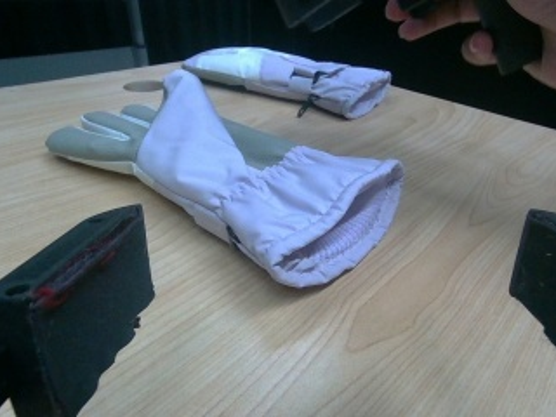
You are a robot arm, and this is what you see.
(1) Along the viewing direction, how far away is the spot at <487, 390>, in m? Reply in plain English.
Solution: The spot at <487, 390> appears at a camera distance of 0.138 m.
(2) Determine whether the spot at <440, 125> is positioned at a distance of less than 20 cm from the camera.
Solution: No
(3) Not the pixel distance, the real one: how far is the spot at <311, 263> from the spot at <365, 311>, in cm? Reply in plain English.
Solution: The vector from the spot at <311, 263> to the spot at <365, 311> has a length of 3.3 cm.
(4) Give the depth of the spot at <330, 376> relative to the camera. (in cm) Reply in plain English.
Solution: Relative to the camera, the spot at <330, 376> sits at a depth of 14.3 cm.
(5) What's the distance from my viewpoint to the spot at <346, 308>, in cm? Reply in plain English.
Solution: The estimated depth of the spot at <346, 308> from the camera is 17.1 cm.
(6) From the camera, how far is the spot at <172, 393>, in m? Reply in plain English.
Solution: In this image, the depth of the spot at <172, 393> is roughly 0.136 m.
